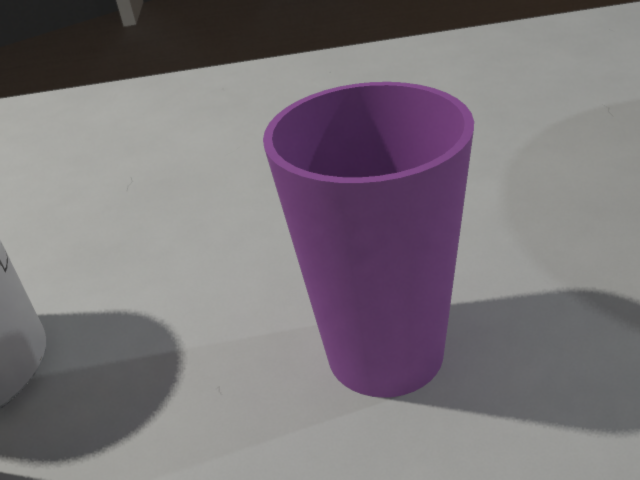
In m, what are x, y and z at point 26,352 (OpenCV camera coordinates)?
(-0.122, 0.047, 0.286)

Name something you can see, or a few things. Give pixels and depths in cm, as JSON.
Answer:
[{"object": "cup", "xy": [375, 224], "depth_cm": 20.6}]

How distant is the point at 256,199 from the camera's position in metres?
0.39

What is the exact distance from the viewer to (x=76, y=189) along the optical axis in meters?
0.42

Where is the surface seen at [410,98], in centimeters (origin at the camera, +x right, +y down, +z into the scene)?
(3.2, -5.0, 24.4)

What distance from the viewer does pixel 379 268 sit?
21.9cm

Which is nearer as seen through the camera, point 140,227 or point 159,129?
point 140,227

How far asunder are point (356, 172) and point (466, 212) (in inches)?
4.41

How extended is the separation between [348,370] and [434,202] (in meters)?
0.09

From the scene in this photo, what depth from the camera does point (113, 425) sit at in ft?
0.89

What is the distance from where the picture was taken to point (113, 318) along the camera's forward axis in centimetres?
32.2

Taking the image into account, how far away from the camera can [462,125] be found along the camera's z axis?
222mm

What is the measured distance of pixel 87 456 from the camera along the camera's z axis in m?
0.26

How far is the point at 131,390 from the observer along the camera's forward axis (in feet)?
0.93

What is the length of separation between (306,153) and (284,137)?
1.5cm

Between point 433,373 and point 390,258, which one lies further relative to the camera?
point 433,373

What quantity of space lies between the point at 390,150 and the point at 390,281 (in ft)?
0.20
